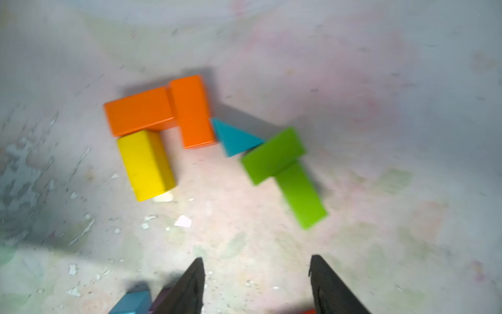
how long the yellow brick at [147, 164] in real life
Tell me briefly.

Best guess, 6.0 cm.

Could you tell me how far apart the yellow brick at [147, 164] and the teal triangle at [235, 139] really are? Answer in a sentence.

They're about 8.9 cm apart.

